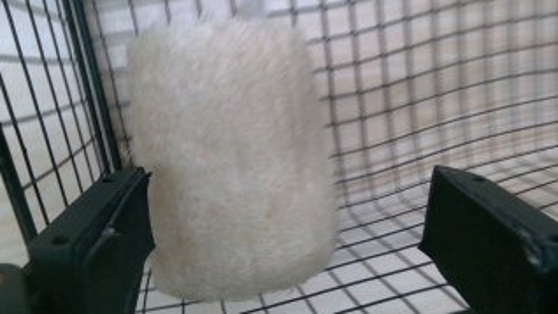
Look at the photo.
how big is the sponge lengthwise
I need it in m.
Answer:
The real-world length of the sponge comes to approximately 0.074 m.
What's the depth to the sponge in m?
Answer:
The sponge appears at a camera distance of 0.100 m.
